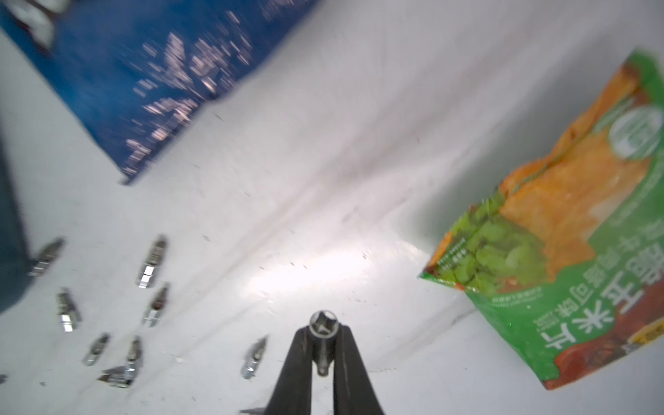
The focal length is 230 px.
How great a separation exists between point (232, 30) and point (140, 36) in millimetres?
45

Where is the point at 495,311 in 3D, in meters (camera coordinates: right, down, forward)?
(0.093, 0.053, 0.126)

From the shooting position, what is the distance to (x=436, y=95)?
0.123 metres

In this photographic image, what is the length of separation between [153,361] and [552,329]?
0.304 meters

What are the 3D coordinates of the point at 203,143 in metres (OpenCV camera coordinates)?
(-0.075, -0.038, 0.145)

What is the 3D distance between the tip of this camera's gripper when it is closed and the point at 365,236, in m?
0.071

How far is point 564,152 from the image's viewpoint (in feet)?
0.346

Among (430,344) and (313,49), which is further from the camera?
(430,344)

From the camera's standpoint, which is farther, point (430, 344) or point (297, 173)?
point (430, 344)

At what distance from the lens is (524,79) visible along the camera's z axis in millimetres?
116

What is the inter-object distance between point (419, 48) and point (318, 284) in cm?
14.6

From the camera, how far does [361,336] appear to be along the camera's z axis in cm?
17.9

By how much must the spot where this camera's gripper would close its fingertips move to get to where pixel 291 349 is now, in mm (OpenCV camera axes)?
(-12, -6, -16)

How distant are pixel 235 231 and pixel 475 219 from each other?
147mm

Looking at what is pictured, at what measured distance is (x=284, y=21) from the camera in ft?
0.359

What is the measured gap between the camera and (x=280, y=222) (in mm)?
156

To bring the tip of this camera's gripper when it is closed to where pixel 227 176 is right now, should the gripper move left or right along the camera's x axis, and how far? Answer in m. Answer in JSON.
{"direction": "left", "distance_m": 0.063}

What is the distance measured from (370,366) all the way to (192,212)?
17.6 cm

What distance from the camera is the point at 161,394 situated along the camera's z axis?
231 mm

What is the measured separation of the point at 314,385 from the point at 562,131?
0.787 ft

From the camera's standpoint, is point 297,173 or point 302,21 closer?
point 302,21

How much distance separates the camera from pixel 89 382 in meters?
0.237

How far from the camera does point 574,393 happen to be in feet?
0.568

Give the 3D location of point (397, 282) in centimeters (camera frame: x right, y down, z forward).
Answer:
(5.1, 4.8, 16.1)

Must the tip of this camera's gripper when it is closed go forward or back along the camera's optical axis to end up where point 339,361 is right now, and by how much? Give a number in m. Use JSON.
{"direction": "back", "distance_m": 0.021}
